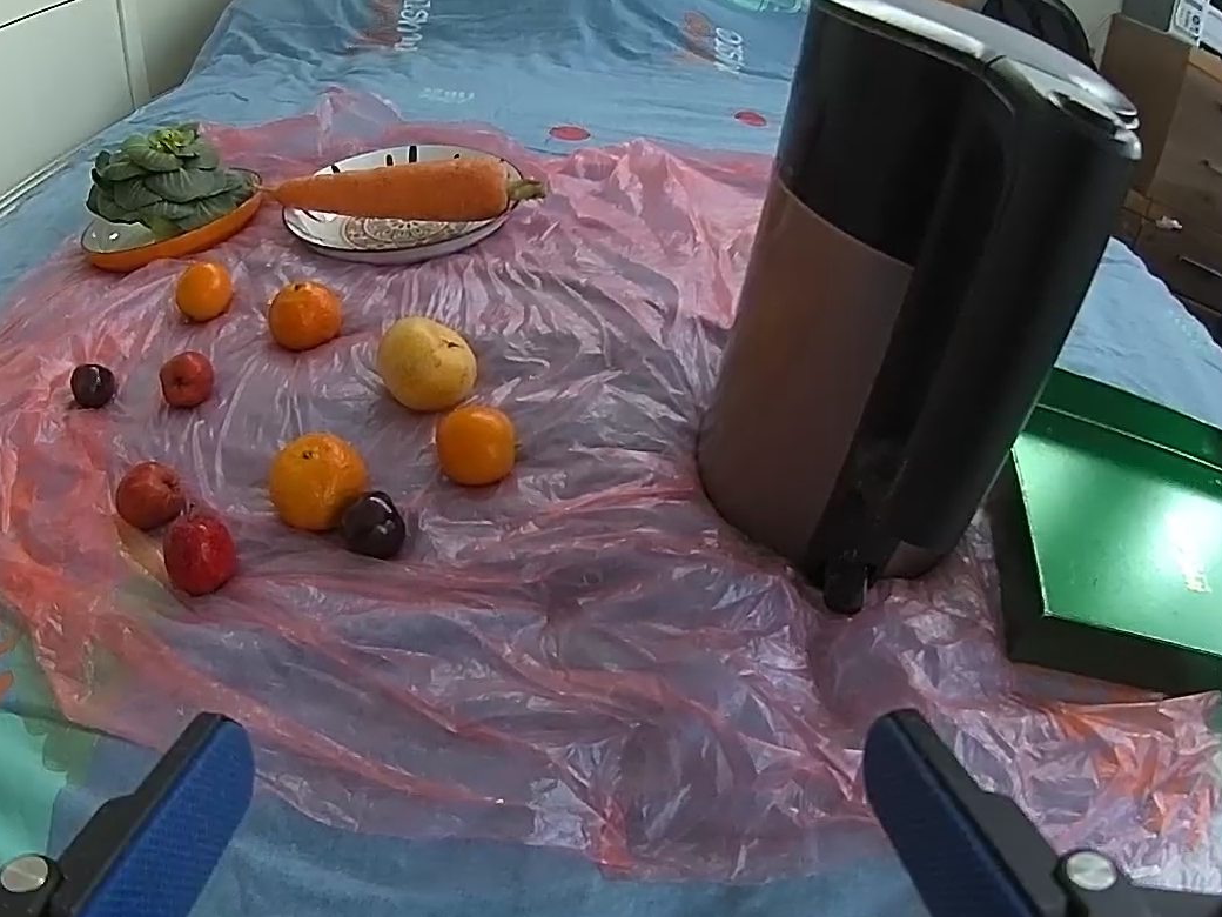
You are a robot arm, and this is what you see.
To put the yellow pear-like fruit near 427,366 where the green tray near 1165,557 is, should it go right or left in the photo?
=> right
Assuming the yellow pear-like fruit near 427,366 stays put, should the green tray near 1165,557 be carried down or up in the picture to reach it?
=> up
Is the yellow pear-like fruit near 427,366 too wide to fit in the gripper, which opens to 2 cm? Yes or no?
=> yes
